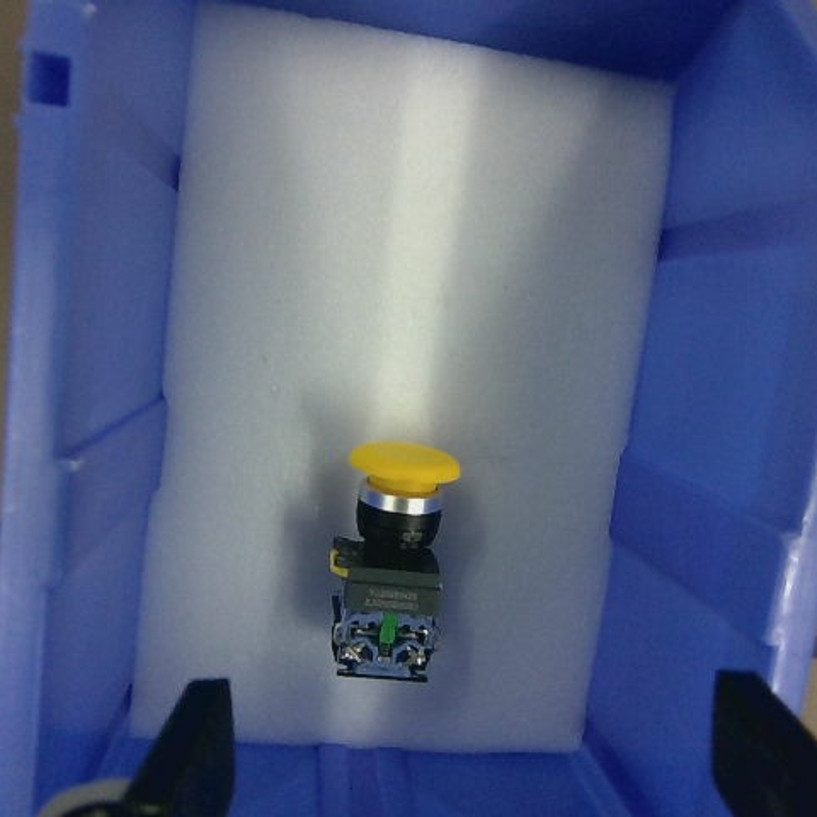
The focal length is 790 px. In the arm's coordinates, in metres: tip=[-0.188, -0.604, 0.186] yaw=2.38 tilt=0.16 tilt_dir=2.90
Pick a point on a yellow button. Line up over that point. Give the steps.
Yellow button: at (399, 552)
Where the gripper would land: (401, 568)
Gap right in the image ≈ -0.001 m
Gap up in the image ≈ 0.005 m
Image right, in the arm's axes = (cos(yaw), sin(yaw)) = (cos(2.38), sin(2.38)) = (-0.724, 0.690)
Image up, in the arm's axes = (-sin(yaw), cos(yaw)) = (-0.690, -0.724)
Move = gap right × image right + gap up × image up = -0.001 × (-0.724, 0.690) + 0.005 × (-0.690, -0.724) = (-0.003, -0.004) m
Target = tip + move = (-0.188, -0.604) + (-0.003, -0.004) = (-0.191, -0.608) m
Length of the move = √((-0.003)² + (-0.004)²) = 0.005 m
Lined up already (within 0.02 m)? 0.005 < 0.02, so yes
